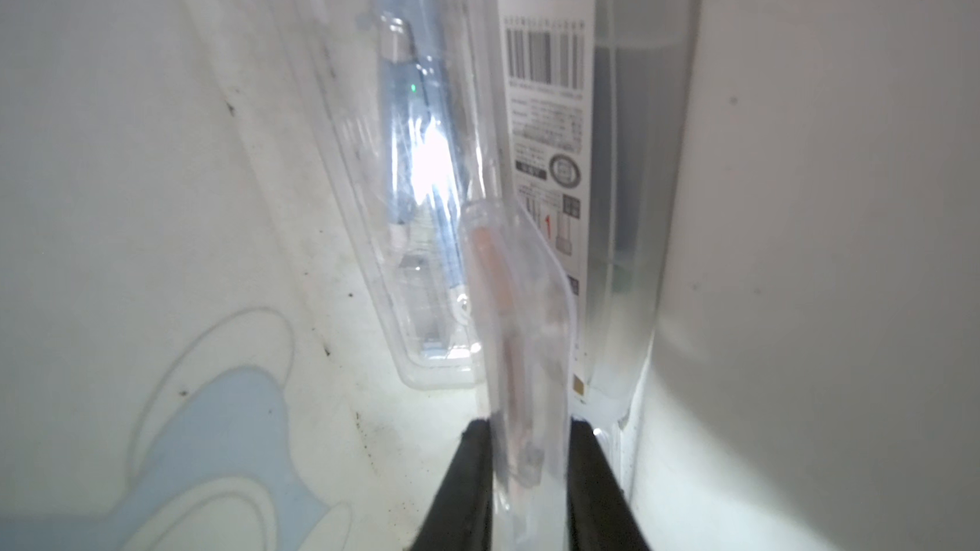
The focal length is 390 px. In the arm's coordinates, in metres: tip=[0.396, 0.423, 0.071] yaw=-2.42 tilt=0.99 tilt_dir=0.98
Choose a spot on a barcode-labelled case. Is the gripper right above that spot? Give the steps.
Barcode-labelled case: at (548, 93)
Spot straight below the gripper: (666, 350)
Offset right in the image ≈ -0.032 m
Offset up in the image ≈ 0.067 m
Image right, in the arm's axes = (cos(yaw), sin(yaw)) = (cos(-2.42), sin(-2.42)) = (-0.751, -0.661)
Image up, in the arm's axes = (-sin(yaw), cos(yaw)) = (0.661, -0.751)
Move = offset right * image right + offset up * image up = -0.032 * (-0.751, -0.661) + 0.067 * (0.661, -0.751) = (0.068, -0.029) m
Target = tip + move = (0.396, 0.423) + (0.068, -0.029) = (0.464, 0.394) m
Length of the move = sqrt(0.068^2 + (-0.029)^2) = 0.074 m
Lined up (within 0.02 m)? 0.074 >= 0.02, so no
